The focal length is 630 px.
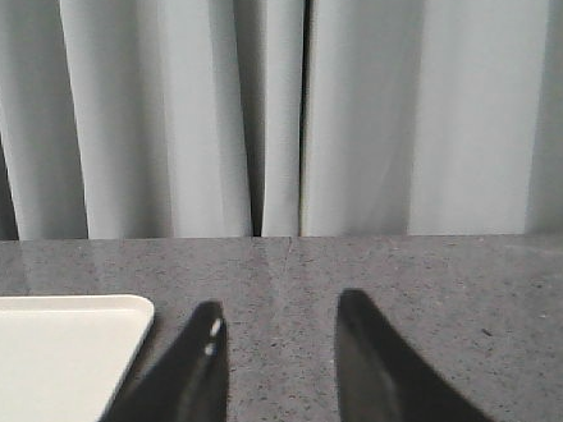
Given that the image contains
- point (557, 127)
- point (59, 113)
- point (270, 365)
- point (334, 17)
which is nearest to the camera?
point (270, 365)

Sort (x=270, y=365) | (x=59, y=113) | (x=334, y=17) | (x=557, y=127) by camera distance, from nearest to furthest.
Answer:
(x=270, y=365), (x=334, y=17), (x=557, y=127), (x=59, y=113)

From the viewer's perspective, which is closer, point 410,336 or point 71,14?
point 410,336

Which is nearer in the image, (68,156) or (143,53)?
(143,53)

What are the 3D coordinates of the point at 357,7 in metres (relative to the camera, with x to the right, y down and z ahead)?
(0.074, -0.199, 0.605)

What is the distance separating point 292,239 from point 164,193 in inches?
6.34

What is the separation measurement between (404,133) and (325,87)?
0.110 m

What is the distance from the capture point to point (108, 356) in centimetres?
48.7

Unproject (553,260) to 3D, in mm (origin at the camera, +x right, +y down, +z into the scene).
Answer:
(256, 46, 605)

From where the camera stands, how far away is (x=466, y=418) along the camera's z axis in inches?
2.94

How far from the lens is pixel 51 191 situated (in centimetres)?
72.9

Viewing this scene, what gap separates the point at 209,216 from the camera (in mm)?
698

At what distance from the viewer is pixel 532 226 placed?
0.671 m

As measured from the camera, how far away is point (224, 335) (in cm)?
10.4

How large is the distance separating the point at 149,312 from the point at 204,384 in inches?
17.98

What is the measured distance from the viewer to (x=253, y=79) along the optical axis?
658mm

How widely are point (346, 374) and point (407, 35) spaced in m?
0.585

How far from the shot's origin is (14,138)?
0.691 m

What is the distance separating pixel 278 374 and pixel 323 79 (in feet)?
0.986

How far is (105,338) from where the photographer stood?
51.0cm

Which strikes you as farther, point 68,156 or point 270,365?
point 68,156

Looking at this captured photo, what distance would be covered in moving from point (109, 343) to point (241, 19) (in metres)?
0.344

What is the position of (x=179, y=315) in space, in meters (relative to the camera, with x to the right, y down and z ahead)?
(-0.087, 0.089, 0.545)
